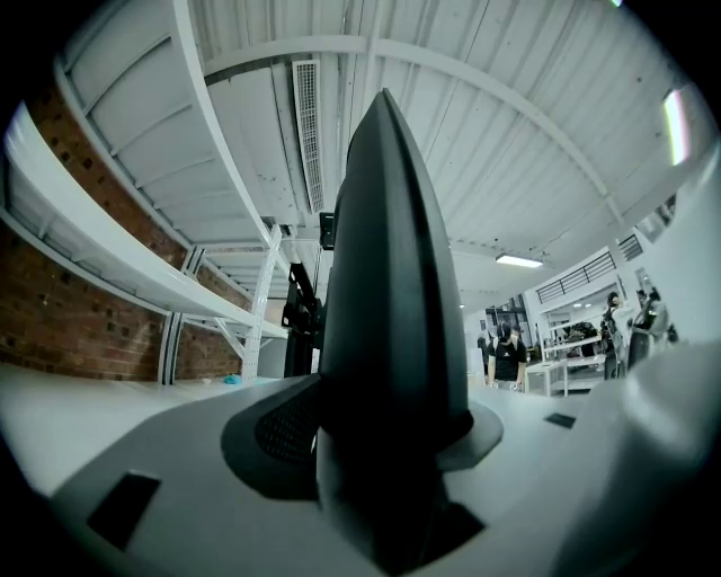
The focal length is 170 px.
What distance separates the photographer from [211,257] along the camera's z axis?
0.954 meters

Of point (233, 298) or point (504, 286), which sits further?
point (504, 286)

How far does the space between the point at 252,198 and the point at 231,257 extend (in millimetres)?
690

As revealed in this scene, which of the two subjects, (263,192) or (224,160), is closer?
(224,160)

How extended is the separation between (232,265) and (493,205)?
2.824 meters

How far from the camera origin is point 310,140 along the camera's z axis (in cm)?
95.2

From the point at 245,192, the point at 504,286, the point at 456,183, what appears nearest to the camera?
the point at 245,192

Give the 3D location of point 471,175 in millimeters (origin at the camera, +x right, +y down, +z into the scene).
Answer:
(1152, -1181, 1374)

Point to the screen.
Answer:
[389, 259]

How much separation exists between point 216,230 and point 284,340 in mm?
1238

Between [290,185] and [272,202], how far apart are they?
26.5 centimetres

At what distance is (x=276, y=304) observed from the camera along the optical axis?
180.0 cm

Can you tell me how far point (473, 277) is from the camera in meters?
3.604

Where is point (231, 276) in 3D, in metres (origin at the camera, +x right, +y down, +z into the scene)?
(-1.081, -0.105, 1.229)

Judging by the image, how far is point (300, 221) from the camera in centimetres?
206.7

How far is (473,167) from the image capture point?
1.288 meters

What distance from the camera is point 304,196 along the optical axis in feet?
4.658

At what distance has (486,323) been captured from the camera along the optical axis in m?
5.518
